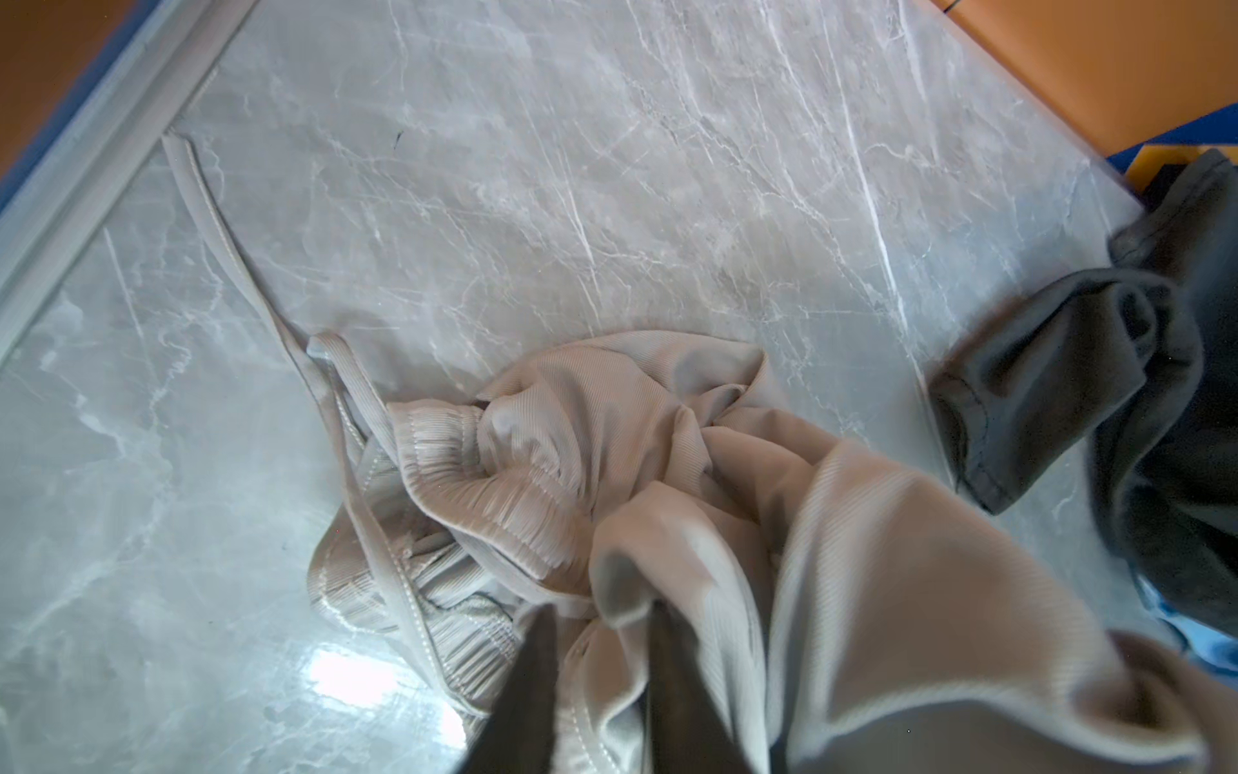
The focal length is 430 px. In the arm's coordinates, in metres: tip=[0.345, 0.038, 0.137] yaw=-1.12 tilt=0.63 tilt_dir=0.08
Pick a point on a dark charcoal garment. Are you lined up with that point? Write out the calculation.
Dark charcoal garment: pixel (1115, 353)
Going straight down, the gripper lands at: (553, 549)
Gap right in the picture ≈ 0.356 m
Gap up in the picture ≈ 0.086 m
Picture right, in the arm's axes = (cos(yaw), sin(yaw)) = (cos(-1.12), sin(-1.12)) = (0.436, -0.900)
Picture up, in the arm's axes = (-sin(yaw), cos(yaw)) = (0.900, 0.436)
Move = gap right × picture right + gap up × picture up = 0.356 × (0.436, -0.900) + 0.086 × (0.900, 0.436) = (0.233, -0.283) m
Goal = tip + move = (0.345, 0.038) + (0.233, -0.283) = (0.578, -0.245) m
Distance to move = √(0.233² + (-0.283)²) = 0.367 m
Lined up (within 0.02 m)? 0.367 ≥ 0.02, so no
